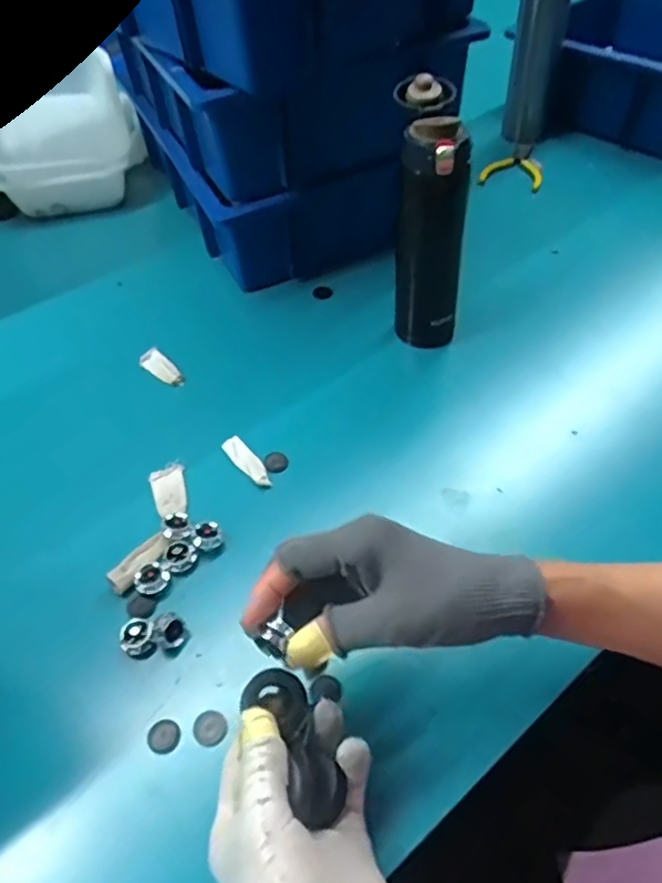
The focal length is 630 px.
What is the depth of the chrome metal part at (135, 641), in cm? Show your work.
Endpoints: (138, 617), (138, 659)
Real size ≈ 3.1 cm
Size in the image = 659 - 617 = 42 px
Depth = focal length · real size / size in the image = 630 · 3.1 / 42 = 46.5 cm
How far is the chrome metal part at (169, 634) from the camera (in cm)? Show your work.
Endpoints: (171, 613), (171, 656)
Real size ≈ 3.2 cm
Size in the image = 656 - 613 = 43 px
Depth = focal length · real size / size in the image = 630 · 3.2 / 43 = 46.9 cm
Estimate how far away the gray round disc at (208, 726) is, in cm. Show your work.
Endpoints: (210, 710), (210, 747)
Real size ≈ 2.5 cm
Size in the image = 747 - 710 = 37 px
Depth = focal length · real size / size in the image = 630 · 2.5 / 37 = 42.6 cm
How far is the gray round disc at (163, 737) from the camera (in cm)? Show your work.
Endpoints: (163, 719), (163, 754)
Real size ≈ 2.4 cm
Size in the image = 754 - 719 = 35 px
Depth = focal length · real size / size in the image = 630 · 2.4 / 35 = 43.2 cm
